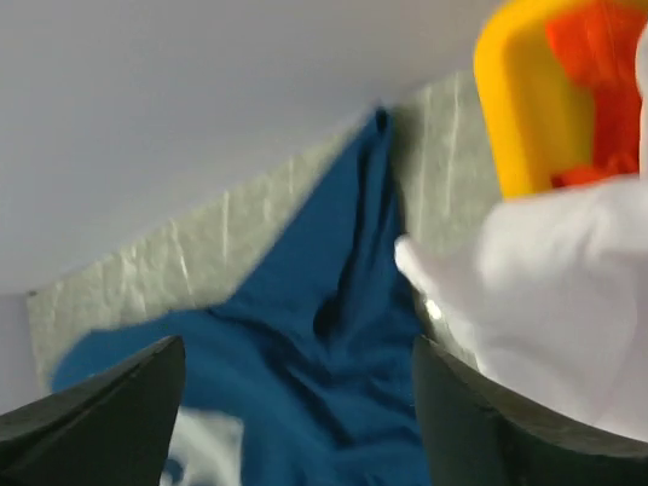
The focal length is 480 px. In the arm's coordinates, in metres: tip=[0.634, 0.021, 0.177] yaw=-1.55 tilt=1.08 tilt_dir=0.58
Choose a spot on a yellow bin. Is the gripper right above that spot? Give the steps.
Yellow bin: at (538, 115)
Spot straight below the gripper: (486, 319)
Error right in the image ≈ 0.043 m
Error up in the image ≈ 0.081 m
Image right, in the arm's axes = (cos(yaw), sin(yaw)) = (cos(-1.55), sin(-1.55)) = (0.021, -1.000)
Image up, in the arm's axes = (-sin(yaw), cos(yaw)) = (1.000, 0.021)
Move = error right * image right + error up * image up = 0.043 * (0.021, -1.000) + 0.081 * (1.000, 0.021) = (0.082, -0.041) m
New position = tip + move = (0.634, 0.021) + (0.082, -0.041) = (0.716, -0.020) m
Distance to move = sqrt(0.082^2 + (-0.041)^2) = 0.092 m
Lined up (within 0.02 m)? 0.092 >= 0.02, so no
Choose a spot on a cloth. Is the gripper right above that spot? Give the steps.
Cloth: at (299, 383)
Spot straight below the gripper: (486, 319)
Error right in the image ≈ -0.137 m
Error up in the image ≈ -0.055 m
Image right, in the arm's axes = (cos(yaw), sin(yaw)) = (cos(-1.55), sin(-1.55)) = (0.021, -1.000)
Image up, in the arm's axes = (-sin(yaw), cos(yaw)) = (1.000, 0.021)
Move = error right * image right + error up * image up = -0.137 * (0.021, -1.000) + (-0.055) * (1.000, 0.021) = (-0.058, 0.136) m
New position = tip + move = (0.634, 0.021) + (-0.058, 0.136) = (0.576, 0.157) m
Distance to move = sqrt((-0.058)^2 + 0.136^2) = 0.148 m
Lined up (within 0.02 m)? 0.148 >= 0.02, so no
